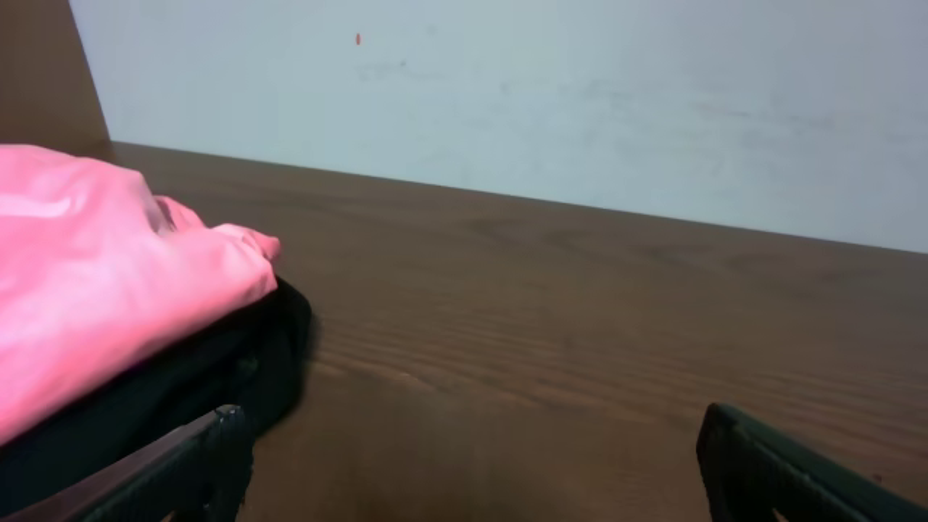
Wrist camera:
- from the fingertips, is the pink T-shirt at pixel <100, 276> under 400 millimetres away
= Yes.
- What depth does the camera see the black fabric at pixel <218, 369> at in mm?
= 249
- I need to line up with the black fabric at pixel <218, 369>. How far sideways in mm? Positive means right.
= -133
